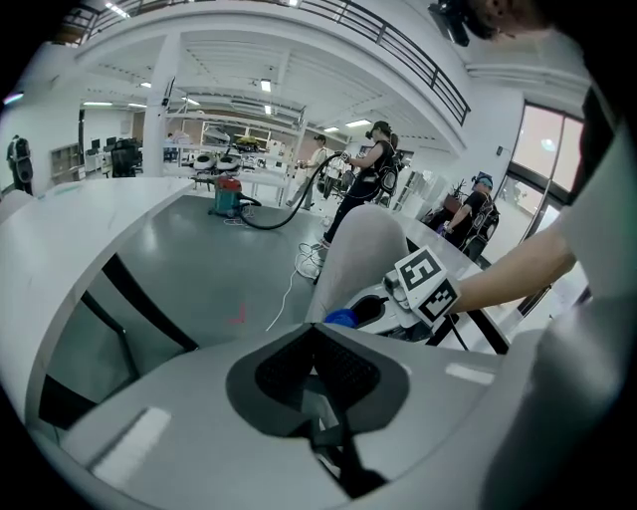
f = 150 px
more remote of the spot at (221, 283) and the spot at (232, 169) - The spot at (232, 169).
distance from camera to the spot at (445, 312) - 0.164 m.
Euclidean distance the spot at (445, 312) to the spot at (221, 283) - 1.128 m.
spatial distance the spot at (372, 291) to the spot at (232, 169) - 2.369 m.
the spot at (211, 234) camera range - 1.294 m.
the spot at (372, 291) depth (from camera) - 0.261 m.
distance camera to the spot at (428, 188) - 2.727 m.
